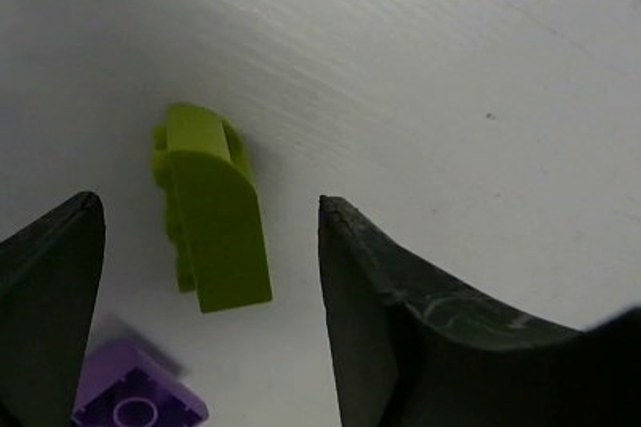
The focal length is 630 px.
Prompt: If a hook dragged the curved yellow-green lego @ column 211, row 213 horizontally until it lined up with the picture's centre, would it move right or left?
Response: Right.

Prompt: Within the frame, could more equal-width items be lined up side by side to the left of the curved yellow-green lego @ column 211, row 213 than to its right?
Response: No.

